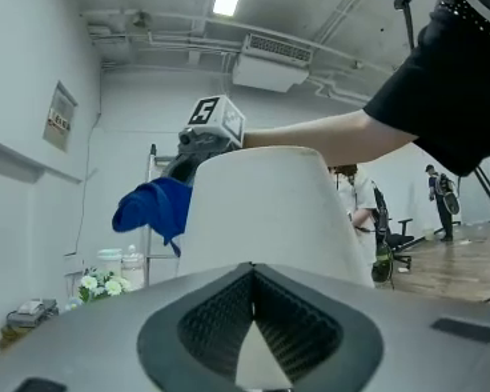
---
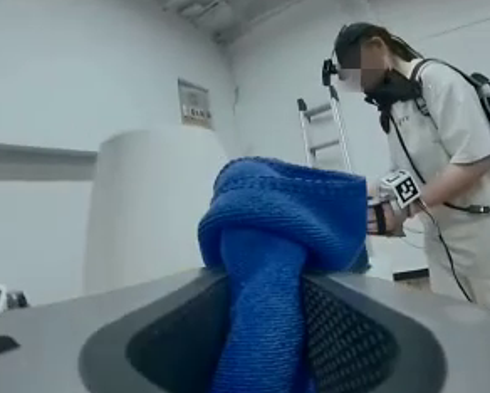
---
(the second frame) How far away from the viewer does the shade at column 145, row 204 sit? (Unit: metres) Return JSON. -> {"result_m": 0.21}
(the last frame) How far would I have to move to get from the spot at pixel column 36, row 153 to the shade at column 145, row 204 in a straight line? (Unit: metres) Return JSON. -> {"result_m": 1.60}
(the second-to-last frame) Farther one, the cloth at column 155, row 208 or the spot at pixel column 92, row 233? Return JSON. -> {"result": "spot at pixel column 92, row 233"}
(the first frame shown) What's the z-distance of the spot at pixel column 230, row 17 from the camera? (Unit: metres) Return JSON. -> {"result_m": 1.97}
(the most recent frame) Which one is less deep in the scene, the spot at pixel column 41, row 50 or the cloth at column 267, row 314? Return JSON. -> {"result": "cloth at column 267, row 314"}
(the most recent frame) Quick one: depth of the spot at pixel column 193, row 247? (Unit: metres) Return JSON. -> {"result_m": 0.21}
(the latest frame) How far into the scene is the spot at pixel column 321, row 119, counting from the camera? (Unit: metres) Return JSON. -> {"result_m": 2.38}
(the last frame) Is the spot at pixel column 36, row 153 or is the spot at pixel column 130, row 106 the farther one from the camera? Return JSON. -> {"result": "spot at pixel column 130, row 106"}
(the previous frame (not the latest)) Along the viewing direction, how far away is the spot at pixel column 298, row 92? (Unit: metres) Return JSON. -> {"result_m": 3.03}
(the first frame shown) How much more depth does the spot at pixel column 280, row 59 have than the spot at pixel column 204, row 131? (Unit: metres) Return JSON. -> {"result_m": 1.83}
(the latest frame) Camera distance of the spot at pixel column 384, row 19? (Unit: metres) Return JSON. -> {"result_m": 1.88}
